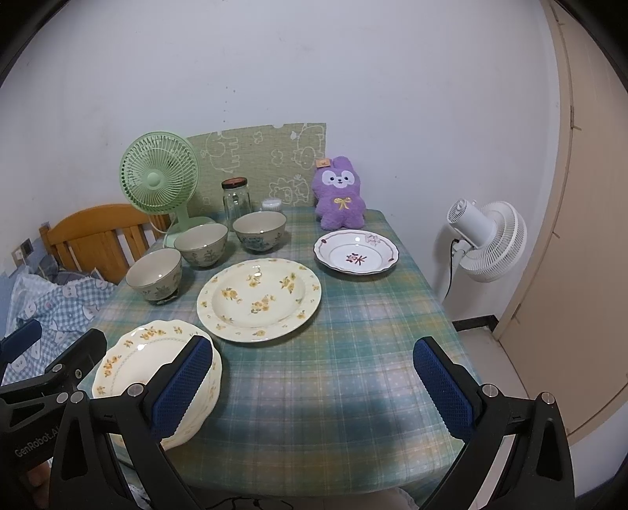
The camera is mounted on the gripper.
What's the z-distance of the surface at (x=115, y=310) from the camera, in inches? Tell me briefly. The distance between the lens and the surface at (x=115, y=310) is 15.2in.
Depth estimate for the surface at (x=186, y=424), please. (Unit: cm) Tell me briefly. The surface at (x=186, y=424) sits 21.1cm from the camera.
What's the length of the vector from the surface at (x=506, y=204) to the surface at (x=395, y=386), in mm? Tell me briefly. The distance of the surface at (x=506, y=204) from the surface at (x=395, y=386) is about 694mm.
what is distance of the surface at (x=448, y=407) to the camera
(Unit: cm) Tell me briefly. The distance from the camera to the surface at (x=448, y=407) is 6.9cm.
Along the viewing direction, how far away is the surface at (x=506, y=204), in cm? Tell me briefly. In camera coordinates, the surface at (x=506, y=204) has a depth of 57.0cm.
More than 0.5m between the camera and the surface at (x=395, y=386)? No
